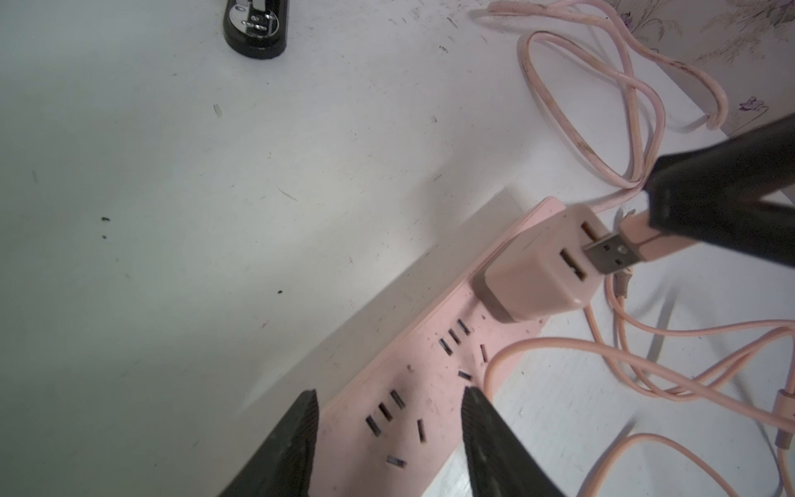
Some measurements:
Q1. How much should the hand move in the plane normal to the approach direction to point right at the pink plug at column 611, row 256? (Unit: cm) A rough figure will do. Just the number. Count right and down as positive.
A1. [8, -4]

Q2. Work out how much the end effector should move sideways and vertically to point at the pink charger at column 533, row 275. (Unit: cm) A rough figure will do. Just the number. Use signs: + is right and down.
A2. [5, -3]

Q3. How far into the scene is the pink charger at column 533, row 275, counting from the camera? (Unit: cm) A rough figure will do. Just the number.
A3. 10

